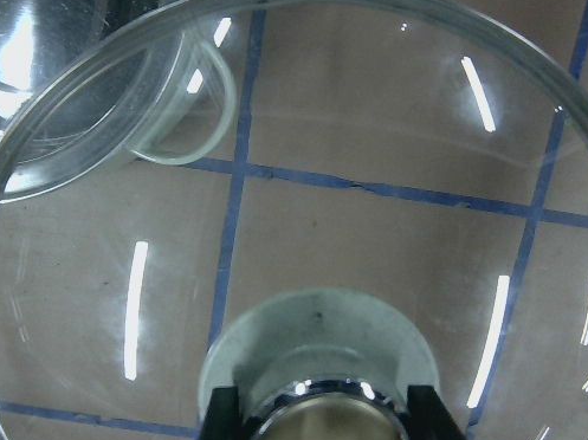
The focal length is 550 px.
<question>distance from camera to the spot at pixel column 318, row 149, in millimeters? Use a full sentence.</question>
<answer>The camera sees the spot at pixel column 318, row 149 at a depth of 419 mm.</answer>
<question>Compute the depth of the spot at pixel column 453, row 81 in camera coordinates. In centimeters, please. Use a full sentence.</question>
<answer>Looking through the camera, the spot at pixel column 453, row 81 is about 40.7 cm away.</answer>
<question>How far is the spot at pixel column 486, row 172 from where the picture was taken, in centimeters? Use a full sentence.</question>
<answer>From where the picture was taken, the spot at pixel column 486, row 172 is about 42.8 cm away.</answer>
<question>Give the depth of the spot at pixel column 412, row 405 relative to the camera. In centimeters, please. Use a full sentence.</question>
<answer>Along the camera's viewing axis, the spot at pixel column 412, row 405 is 14.6 cm out.</answer>
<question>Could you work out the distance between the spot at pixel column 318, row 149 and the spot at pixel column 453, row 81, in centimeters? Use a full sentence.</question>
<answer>The distance of the spot at pixel column 318, row 149 from the spot at pixel column 453, row 81 is about 11.0 cm.</answer>
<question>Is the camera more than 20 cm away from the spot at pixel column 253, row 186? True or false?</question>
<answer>true</answer>
